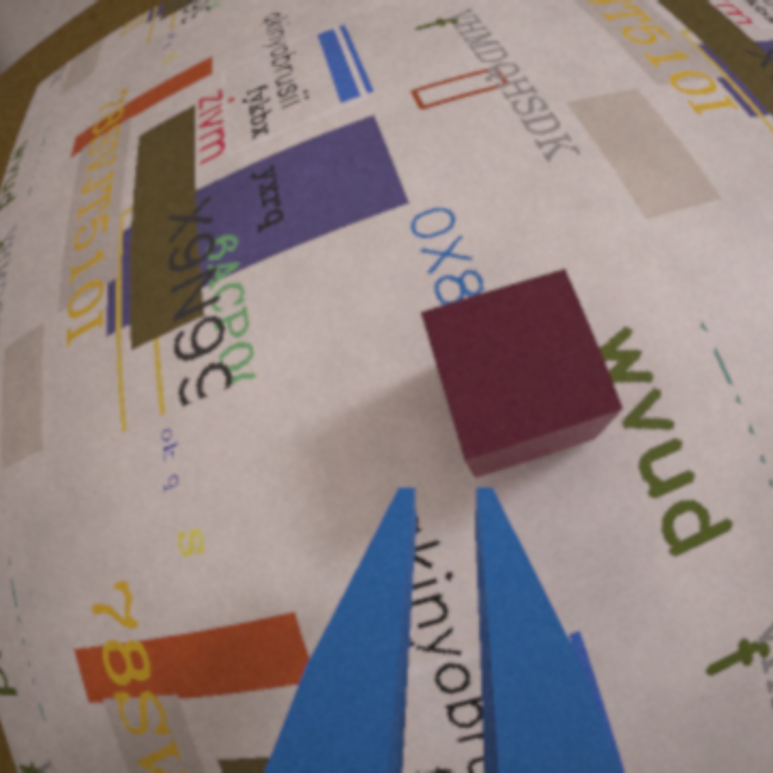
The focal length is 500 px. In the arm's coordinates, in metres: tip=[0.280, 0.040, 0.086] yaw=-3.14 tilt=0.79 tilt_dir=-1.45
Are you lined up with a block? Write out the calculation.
Block: at (520, 372)
Where the gripper would land if it went straight down: (463, 512)
Offset right in the image ≈ 0.019 m
Offset up in the image ≈ 0.036 m
Image right, in the arm's axes = (cos(yaw), sin(yaw)) = (cos(-3.14), sin(-3.14)) = (-1.000, -0.002)
Image up, in the arm's axes = (-sin(yaw), cos(yaw)) = (0.002, -1.000)
Move = offset right × image right + offset up × image up = 0.019 × (-1.000, -0.002) + 0.036 × (0.002, -1.000) = (-0.019, -0.036) m
Goal = tip + move = (0.280, 0.040) + (-0.019, -0.036) = (0.261, 0.004) m
Distance to move = √((-0.019)² + (-0.036)²) = 0.041 m
Lined up (within 0.02 m)? 0.041 ≥ 0.02, so no
